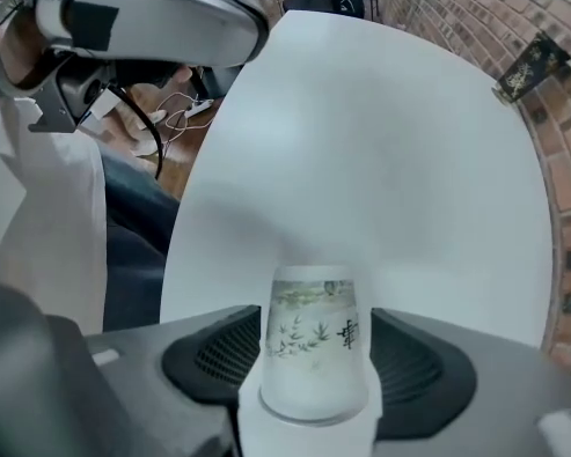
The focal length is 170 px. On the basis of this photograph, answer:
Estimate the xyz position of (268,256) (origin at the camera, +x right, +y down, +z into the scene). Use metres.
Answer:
(-0.016, 0.025, 0.158)

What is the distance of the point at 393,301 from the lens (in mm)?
138

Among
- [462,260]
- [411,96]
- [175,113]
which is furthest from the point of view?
[175,113]

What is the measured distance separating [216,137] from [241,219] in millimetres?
105

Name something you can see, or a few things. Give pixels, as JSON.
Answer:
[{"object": "cup", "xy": [309, 326]}]

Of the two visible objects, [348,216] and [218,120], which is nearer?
[348,216]

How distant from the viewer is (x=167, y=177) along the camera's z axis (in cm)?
113.1

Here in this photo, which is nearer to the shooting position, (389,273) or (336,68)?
(389,273)

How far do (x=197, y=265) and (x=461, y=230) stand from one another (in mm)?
284

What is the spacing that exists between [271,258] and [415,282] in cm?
14.1

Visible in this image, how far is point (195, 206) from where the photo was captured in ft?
0.57

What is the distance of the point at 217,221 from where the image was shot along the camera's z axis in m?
0.17

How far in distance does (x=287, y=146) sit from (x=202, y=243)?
0.13 m

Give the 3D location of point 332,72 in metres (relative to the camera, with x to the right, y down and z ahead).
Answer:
(0.058, -0.218, 0.185)

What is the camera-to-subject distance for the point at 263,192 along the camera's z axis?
168 millimetres

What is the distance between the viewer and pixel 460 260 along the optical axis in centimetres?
13.2

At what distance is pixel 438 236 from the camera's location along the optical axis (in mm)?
140

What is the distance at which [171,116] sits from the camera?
47.83 inches
